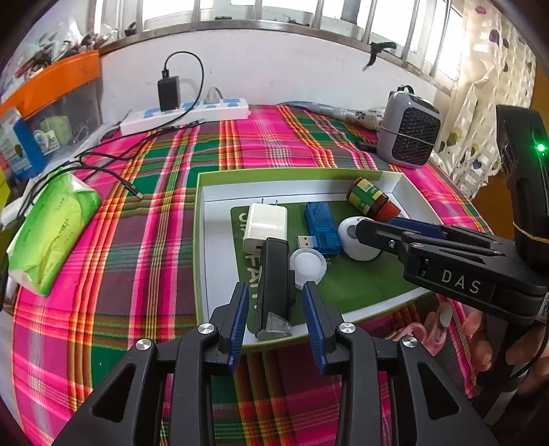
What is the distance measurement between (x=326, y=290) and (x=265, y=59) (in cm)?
49.2

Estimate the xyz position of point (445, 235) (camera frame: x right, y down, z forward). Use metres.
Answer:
(0.140, 0.002, 0.130)

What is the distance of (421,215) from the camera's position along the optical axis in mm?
205

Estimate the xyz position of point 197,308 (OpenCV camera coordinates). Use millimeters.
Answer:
(-40, 40, 102)

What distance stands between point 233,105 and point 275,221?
0.979ft

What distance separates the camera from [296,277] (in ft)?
0.473

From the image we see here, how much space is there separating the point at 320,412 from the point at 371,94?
654 millimetres

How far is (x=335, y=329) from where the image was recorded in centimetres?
7.7

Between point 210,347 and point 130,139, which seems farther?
point 130,139

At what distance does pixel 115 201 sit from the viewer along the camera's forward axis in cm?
19.0

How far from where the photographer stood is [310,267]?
0.481ft

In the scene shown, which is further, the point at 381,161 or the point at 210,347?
the point at 381,161

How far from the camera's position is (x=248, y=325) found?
0.433 ft

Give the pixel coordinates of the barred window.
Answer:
(276, 17)

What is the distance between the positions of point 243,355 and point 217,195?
14.3 cm

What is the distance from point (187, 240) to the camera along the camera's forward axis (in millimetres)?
171

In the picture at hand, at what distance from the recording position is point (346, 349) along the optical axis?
6.8 centimetres

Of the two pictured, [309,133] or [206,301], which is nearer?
[206,301]
